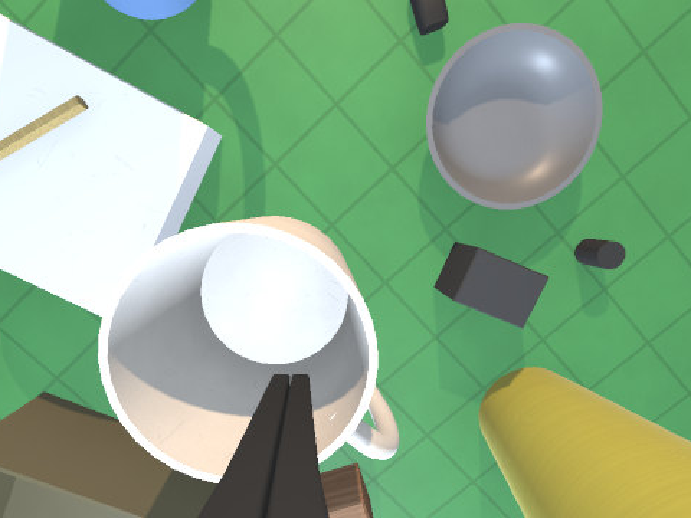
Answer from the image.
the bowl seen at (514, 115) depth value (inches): 7.3
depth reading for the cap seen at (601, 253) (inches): 7.4
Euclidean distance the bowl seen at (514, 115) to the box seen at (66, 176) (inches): 9.1
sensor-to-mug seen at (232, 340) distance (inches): 7.5
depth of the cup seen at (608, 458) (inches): 5.2
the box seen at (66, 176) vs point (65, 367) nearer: box seen at (66, 176)
